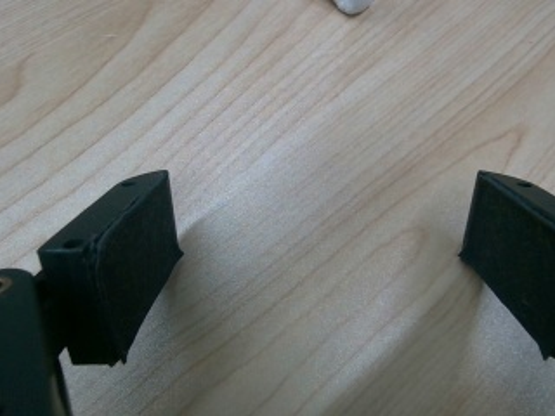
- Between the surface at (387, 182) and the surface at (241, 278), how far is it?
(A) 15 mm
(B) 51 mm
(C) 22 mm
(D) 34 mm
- B
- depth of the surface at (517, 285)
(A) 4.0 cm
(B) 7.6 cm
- B
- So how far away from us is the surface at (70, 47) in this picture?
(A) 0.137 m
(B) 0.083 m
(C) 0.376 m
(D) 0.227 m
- A
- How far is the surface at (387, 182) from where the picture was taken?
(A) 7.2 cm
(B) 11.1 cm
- B
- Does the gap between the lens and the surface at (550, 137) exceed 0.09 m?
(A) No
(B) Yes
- B
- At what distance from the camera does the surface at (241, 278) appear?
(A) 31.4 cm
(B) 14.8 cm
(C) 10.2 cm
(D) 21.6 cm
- C
